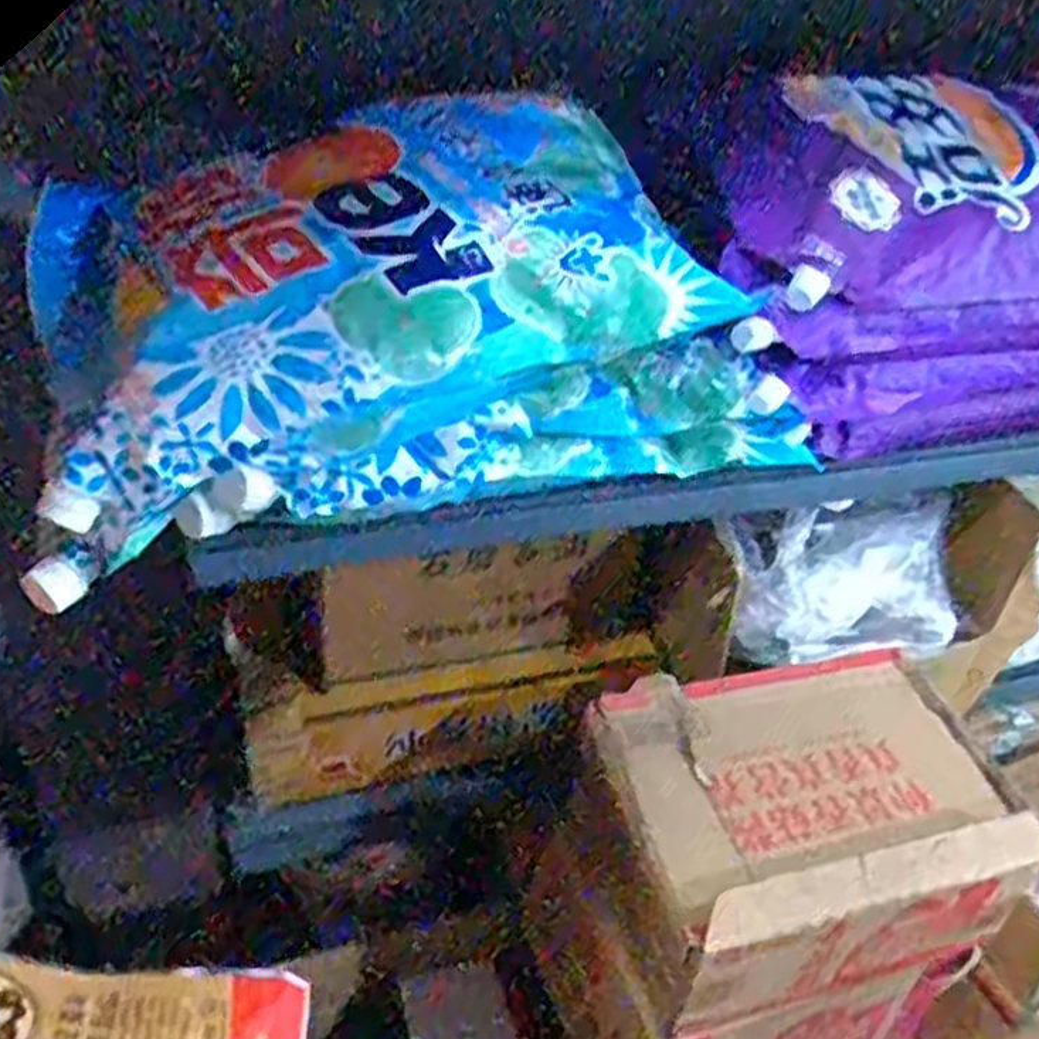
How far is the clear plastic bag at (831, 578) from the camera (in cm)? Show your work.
Opposite edges: (734, 619), (958, 619)
Actual size ≈ 21.2 cm
Size in pixels = 958 - 734 = 224 px
Focal length ≈ 1040 px
Depth = focal length * actual size / size in pixels = 1040 * 21.2 / 224 = 98.4 cm
